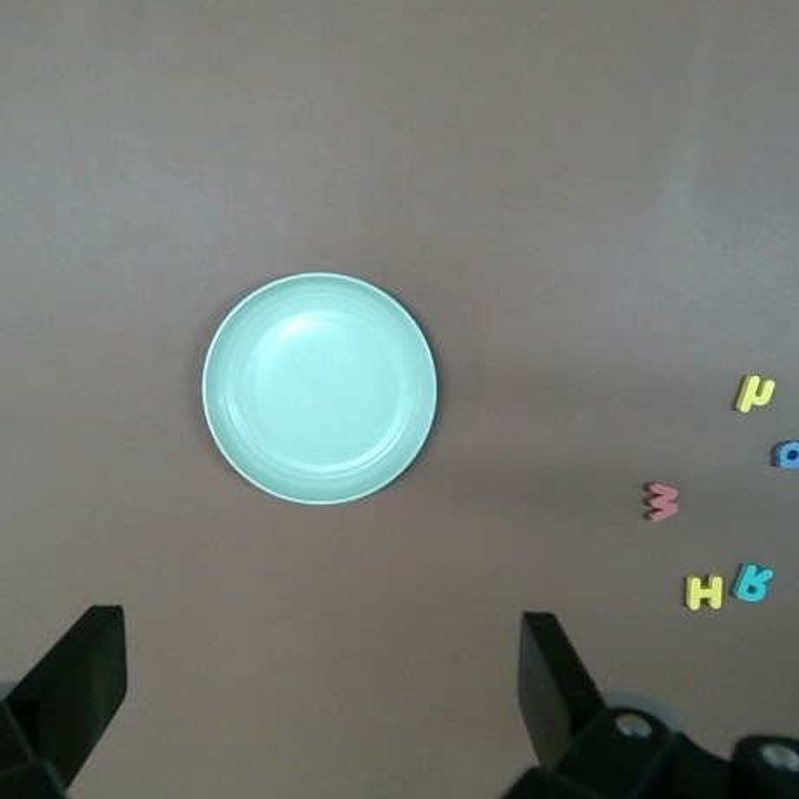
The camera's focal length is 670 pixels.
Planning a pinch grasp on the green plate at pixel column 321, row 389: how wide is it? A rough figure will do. 8in
